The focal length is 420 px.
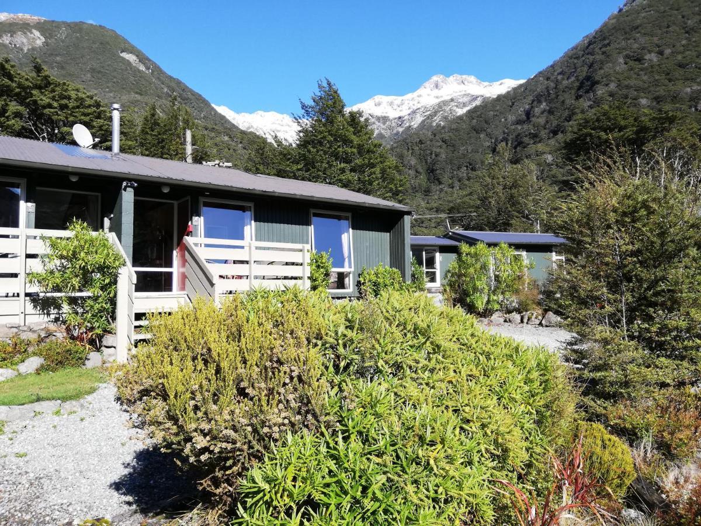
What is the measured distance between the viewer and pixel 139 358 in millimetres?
2475

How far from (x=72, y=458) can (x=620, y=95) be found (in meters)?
65.2

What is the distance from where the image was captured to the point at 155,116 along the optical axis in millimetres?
32531

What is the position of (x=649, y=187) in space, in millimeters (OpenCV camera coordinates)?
(3933, -996, 5551)

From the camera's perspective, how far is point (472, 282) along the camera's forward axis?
13.9 m

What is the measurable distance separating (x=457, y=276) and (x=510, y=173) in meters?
38.3

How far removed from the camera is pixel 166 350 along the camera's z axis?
2.44m

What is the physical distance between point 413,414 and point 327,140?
33.1 meters

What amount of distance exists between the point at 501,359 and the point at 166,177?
7961mm

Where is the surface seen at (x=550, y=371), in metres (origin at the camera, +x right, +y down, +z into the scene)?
(1.56, 0.85, 3.30)

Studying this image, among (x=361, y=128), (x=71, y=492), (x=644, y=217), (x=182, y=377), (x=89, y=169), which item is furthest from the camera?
(x=361, y=128)

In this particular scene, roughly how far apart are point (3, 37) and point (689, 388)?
4196 inches

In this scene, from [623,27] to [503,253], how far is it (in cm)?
8188

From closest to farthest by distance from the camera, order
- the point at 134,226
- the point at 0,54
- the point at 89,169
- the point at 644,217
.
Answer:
the point at 644,217
the point at 89,169
the point at 134,226
the point at 0,54

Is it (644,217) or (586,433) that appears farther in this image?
(644,217)

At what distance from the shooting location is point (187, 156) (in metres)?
17.0

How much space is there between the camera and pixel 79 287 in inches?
270

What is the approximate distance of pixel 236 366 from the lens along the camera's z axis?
2277 mm

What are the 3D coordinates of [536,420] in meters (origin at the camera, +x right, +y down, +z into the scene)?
(1.37, 1.16, 3.10)

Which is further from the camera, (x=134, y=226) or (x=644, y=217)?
(x=134, y=226)

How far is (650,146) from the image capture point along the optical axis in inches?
1188

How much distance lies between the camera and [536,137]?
218 ft

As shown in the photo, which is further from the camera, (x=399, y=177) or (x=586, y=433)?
(x=399, y=177)
